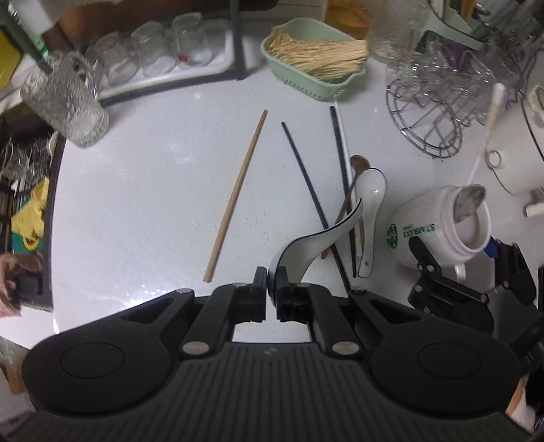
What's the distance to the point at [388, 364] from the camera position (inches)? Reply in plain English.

Measured from the camera, the point at [388, 364] is 2.0in away.

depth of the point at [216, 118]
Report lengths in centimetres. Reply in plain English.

The depth of the point at [216, 118] is 33.9cm.

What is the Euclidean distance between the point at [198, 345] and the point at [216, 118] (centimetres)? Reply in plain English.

Measured point to point, the point at [198, 345] and the point at [216, 118] are 33.2cm apart.

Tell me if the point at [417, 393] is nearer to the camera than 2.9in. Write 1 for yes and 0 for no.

1

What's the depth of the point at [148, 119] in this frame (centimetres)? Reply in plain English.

From the lens, the point at [148, 119] is about 33.4cm away.

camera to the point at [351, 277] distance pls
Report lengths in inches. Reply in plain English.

From where the picture was taken, the point at [351, 277] is about 11.8in away.

